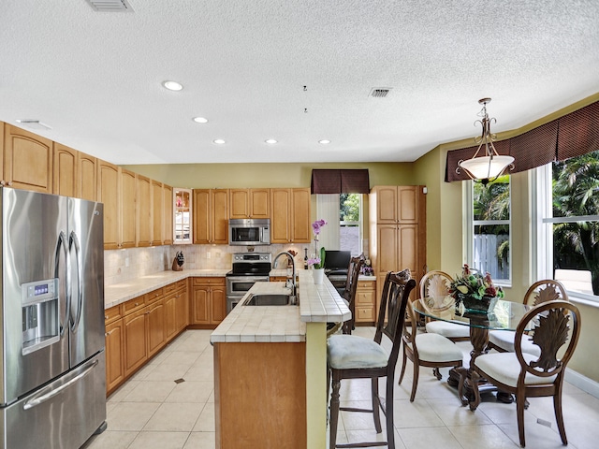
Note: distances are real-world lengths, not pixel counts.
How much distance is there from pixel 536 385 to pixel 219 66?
3134 millimetres

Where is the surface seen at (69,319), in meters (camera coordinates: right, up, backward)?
(-1.51, -0.63, -2.10)

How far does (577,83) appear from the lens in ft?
8.28

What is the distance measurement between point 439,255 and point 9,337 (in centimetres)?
438

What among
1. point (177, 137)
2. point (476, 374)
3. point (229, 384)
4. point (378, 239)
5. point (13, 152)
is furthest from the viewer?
point (378, 239)

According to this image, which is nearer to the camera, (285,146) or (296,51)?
(296,51)

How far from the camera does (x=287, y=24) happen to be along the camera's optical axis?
180cm

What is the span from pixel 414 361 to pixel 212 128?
10.3ft

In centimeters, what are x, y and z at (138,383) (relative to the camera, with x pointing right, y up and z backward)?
(-159, -158, -315)

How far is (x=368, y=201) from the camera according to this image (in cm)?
548

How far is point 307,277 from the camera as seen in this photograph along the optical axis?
3.06 meters

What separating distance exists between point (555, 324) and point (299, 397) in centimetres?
173

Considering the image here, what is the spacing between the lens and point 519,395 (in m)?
2.18

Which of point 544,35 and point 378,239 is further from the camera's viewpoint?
point 378,239

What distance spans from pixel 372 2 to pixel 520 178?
3.03 m

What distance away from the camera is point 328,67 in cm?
227

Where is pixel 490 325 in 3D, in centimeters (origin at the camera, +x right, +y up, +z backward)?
(145, -77, -241)

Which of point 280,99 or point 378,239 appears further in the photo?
point 378,239

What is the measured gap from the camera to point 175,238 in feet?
16.6

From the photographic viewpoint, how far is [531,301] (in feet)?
11.1

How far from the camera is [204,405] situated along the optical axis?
9.05 feet

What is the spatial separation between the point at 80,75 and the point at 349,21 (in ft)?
6.52

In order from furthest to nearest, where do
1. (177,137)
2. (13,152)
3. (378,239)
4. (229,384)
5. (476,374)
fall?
(378,239)
(177,137)
(476,374)
(13,152)
(229,384)
